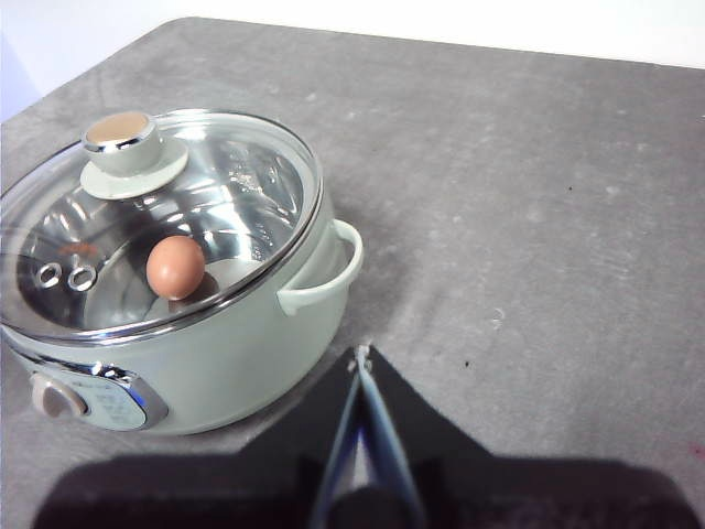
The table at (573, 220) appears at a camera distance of 47.9 cm.
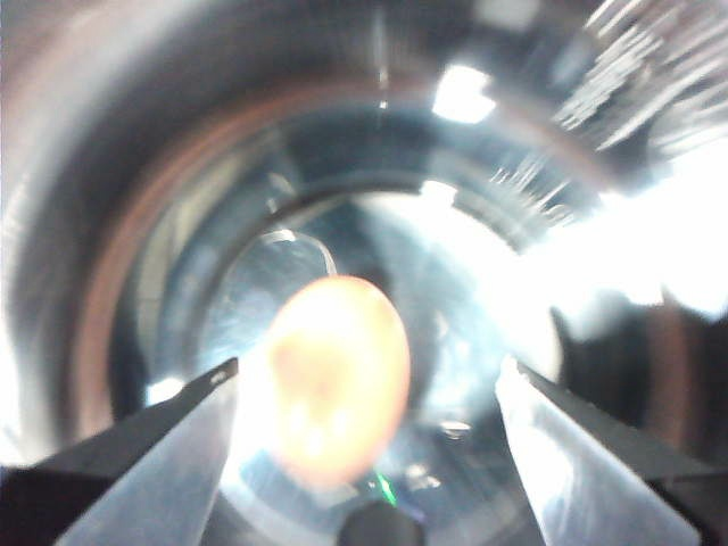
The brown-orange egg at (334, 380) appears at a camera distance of 13.0 cm.
